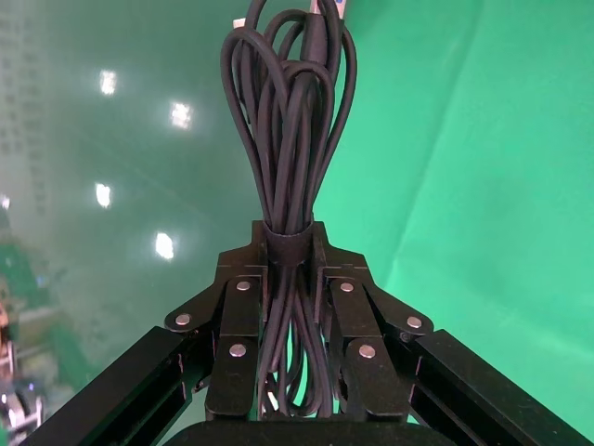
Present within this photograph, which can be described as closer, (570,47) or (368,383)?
(368,383)

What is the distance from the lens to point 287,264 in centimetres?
15.1

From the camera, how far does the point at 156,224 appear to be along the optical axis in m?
0.559

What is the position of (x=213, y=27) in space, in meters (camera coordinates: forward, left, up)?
(0.413, 0.086, 0.202)

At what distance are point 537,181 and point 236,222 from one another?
29.1cm

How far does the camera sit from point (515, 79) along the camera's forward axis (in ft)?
0.902

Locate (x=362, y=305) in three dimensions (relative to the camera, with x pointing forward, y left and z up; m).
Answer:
(0.114, -0.018, -0.023)

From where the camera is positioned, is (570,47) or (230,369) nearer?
(230,369)

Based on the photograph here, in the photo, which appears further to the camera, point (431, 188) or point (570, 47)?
point (431, 188)

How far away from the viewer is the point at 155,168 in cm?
53.1

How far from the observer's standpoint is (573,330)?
0.285 meters

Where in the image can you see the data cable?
(287, 149)

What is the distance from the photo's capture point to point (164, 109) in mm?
490

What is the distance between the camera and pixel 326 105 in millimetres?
135

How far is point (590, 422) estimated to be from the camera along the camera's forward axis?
0.291 meters

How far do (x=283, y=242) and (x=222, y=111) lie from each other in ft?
1.055

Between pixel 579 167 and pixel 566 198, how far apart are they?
0.066 ft

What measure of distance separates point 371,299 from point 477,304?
232mm
